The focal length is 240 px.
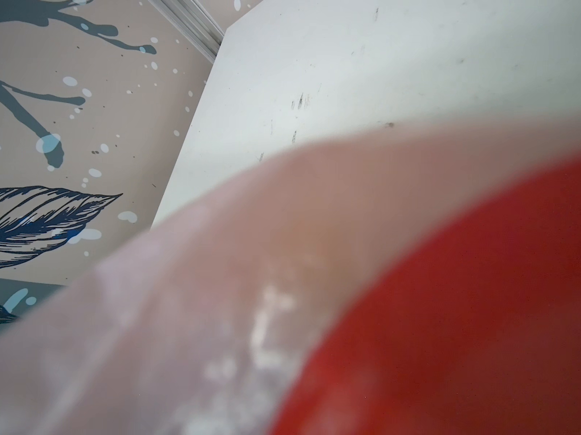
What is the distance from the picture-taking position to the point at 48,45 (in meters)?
0.31

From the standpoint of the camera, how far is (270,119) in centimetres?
25.6

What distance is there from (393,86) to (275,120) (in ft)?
0.38

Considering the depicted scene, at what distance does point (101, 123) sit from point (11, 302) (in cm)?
25.3

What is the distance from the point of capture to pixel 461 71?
0.15m

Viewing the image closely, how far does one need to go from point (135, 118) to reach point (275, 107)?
10.99 inches

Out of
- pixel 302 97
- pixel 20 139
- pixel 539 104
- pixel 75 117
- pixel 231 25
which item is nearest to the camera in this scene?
pixel 539 104

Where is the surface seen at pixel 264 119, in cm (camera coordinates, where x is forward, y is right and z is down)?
(26.2, -2.8, -9.8)

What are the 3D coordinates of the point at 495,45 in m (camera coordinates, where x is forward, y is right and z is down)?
(0.144, 0.117, -0.092)

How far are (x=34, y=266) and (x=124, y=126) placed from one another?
0.731ft

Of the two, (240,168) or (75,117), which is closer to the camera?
(240,168)

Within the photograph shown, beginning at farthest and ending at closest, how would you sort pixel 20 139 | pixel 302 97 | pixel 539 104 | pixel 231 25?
pixel 231 25
pixel 20 139
pixel 302 97
pixel 539 104

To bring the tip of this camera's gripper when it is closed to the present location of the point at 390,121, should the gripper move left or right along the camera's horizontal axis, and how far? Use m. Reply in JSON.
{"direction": "right", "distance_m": 0.071}

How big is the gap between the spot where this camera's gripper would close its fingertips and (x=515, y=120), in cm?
15.3

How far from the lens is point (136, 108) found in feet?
1.28

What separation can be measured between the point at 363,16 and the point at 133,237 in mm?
426

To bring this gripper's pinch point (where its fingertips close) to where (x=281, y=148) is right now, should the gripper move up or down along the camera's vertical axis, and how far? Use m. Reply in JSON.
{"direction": "up", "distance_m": 0.111}

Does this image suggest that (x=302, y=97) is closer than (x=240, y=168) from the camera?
Yes

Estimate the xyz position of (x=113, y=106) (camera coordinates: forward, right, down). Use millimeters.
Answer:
(366, -278, -162)

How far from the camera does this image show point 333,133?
19.6cm

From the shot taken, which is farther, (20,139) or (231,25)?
(231,25)

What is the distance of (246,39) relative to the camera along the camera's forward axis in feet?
1.19

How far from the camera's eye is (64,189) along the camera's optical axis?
32.9 centimetres

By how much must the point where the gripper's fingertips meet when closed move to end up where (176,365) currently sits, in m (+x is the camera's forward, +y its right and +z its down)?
(0.108, -0.093, 0.068)

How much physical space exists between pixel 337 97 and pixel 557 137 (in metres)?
0.14

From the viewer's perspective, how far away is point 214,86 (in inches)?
14.99

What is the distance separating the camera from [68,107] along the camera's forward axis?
32.7cm
